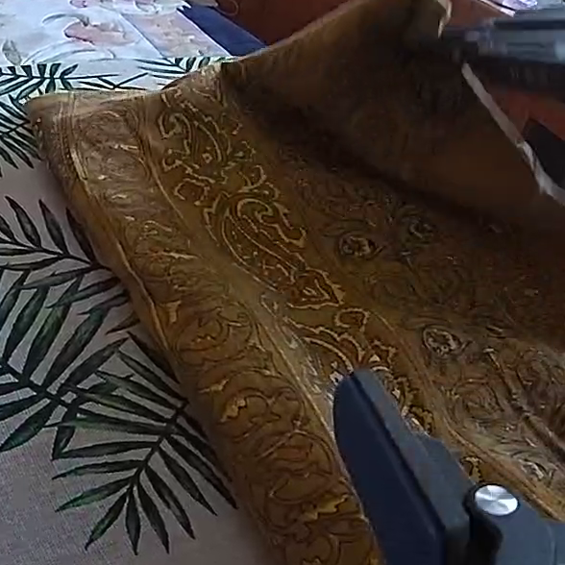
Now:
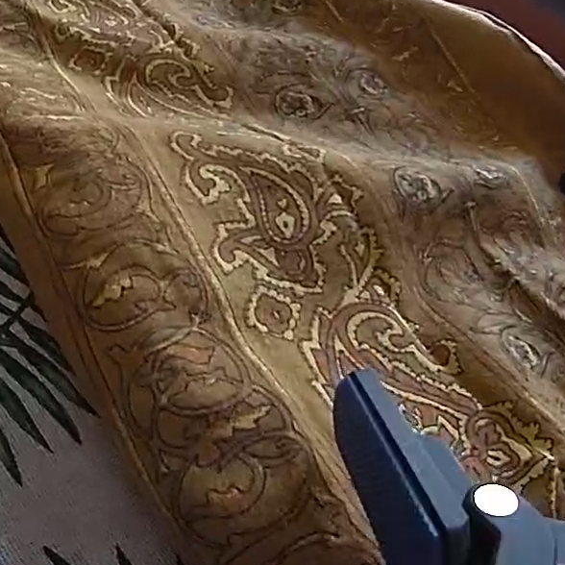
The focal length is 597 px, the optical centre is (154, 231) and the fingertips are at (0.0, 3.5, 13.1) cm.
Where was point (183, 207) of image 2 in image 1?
[280, 342]
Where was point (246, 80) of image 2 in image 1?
[316, 224]
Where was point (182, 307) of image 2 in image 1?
[285, 417]
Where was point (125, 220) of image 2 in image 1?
[240, 352]
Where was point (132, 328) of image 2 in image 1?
[247, 439]
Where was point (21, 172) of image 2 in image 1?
[156, 307]
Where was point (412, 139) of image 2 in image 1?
[447, 279]
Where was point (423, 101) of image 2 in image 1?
[461, 245]
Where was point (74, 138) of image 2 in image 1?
[196, 280]
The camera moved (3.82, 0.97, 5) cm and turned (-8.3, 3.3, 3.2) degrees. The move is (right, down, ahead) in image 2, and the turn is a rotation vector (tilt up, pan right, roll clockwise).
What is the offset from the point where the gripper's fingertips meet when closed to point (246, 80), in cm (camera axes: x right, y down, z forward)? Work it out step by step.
In image 1: (316, 224)
Lens distortion: too large to triangulate
Depth by eye ≈ 22.4 cm
Right of the camera ≈ 3.6 cm
Down from the camera ≈ -5.9 cm
From the fingertips = (right, down, depth) − fingertips = (3.6, -5.9, 22.4) − (0.0, 3.5, 13.1) = (3.6, -9.4, 9.3) cm
Between the fingers? no
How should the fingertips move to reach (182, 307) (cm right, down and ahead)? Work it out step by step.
In image 1: (285, 417)
Lens distortion: too large to triangulate
Depth by eye ≈ 14.5 cm
Right of the camera = (x − centre x) × depth / focal length = (182 − 154) × 14.5 / 597 = 0.7 cm
Down from the camera = (y − centre y) × depth / focal length = (307 − 231) × 14.5 / 597 = 1.8 cm
From the fingertips = (right, down, depth) − fingertips = (0.7, 1.8, 14.5) − (0.0, 3.5, 13.1) = (0.7, -1.7, 1.4) cm
Between the fingers? no
